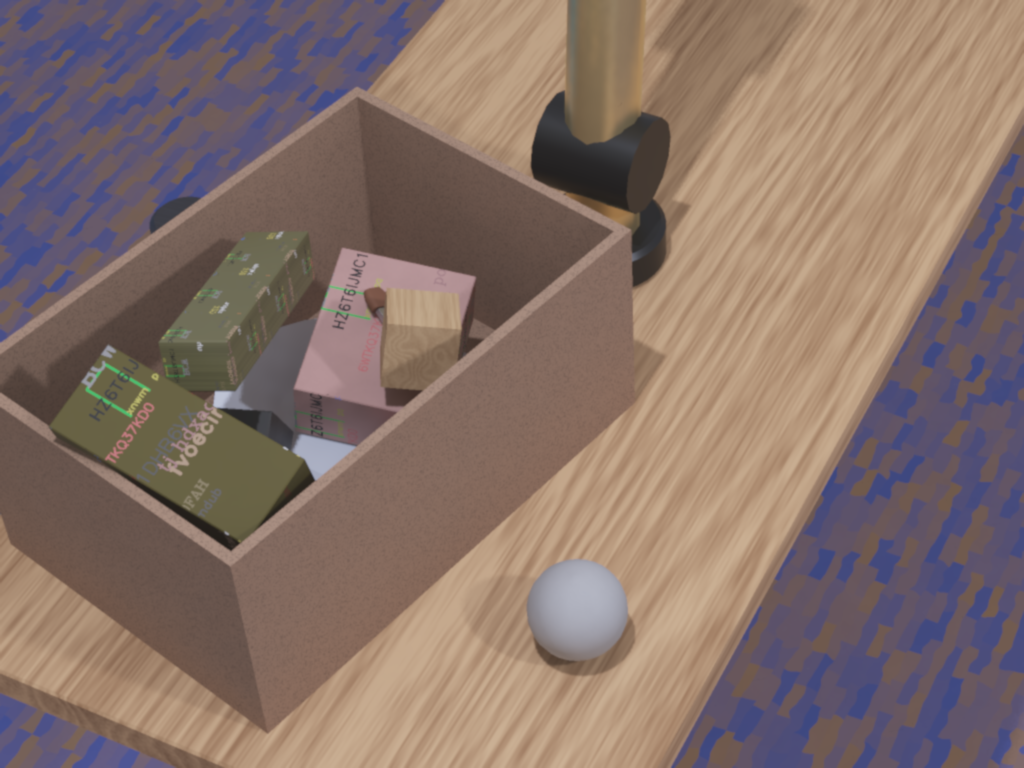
Q: Checking: how far is the box at (180, 449) from my camera right now? No need to be exact. Tell me briefly.
A: Somewhere near 5 ft.
Q: what is distance of the block at (418, 337) to the camera
No need to be exact. Answer in a sentence.
A: It's roughly 5 ft from the lens.
Q: Please verify whether the lens is less than 10 ft from the ball at (577, 609).
A: Yes
Q: Is the spot at pixel (144, 762) out past 5 ft from the camera?
A: Yes
